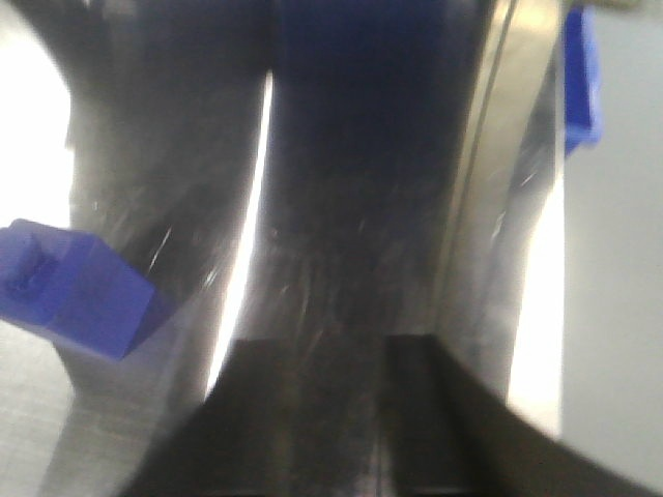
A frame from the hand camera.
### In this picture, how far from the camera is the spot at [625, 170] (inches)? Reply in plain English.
47.8 inches or so.

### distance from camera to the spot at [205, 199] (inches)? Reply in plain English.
About 13.1 inches from the camera.

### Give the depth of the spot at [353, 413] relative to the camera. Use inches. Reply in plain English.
Close to 10.1 inches.

